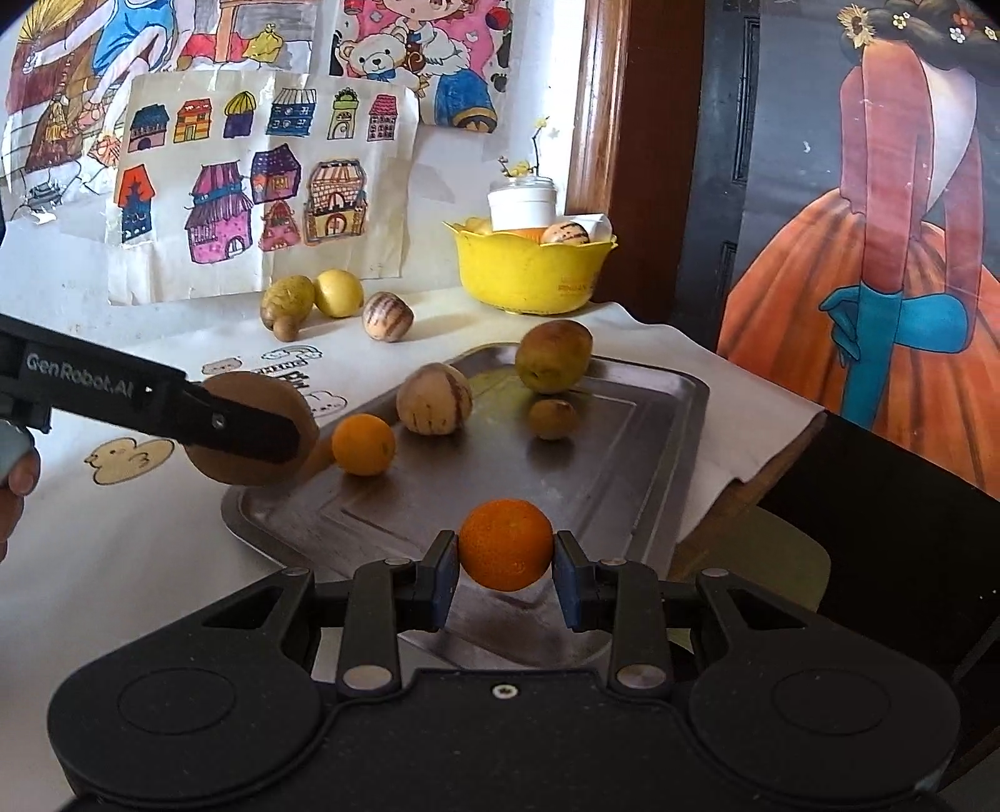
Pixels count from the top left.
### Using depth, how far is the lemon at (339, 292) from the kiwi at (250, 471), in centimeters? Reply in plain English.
distance from the lemon at (339, 292) to the kiwi at (250, 471) is roughly 34.7 centimeters

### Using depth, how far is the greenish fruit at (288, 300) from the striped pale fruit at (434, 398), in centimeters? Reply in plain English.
distance from the greenish fruit at (288, 300) to the striped pale fruit at (434, 398) is roughly 26.5 centimeters

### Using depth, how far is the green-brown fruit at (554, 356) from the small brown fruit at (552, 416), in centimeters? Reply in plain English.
distance from the green-brown fruit at (554, 356) to the small brown fruit at (552, 416) is roughly 6.1 centimeters

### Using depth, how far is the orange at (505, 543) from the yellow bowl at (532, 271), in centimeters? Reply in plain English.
distance from the orange at (505, 543) to the yellow bowl at (532, 271) is roughly 41.0 centimeters

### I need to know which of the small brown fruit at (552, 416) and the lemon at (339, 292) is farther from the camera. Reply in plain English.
Between the small brown fruit at (552, 416) and the lemon at (339, 292), the more distant from the lens is the lemon.

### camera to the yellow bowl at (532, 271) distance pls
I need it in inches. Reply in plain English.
The camera is separated from the yellow bowl at (532, 271) by 19.1 inches.

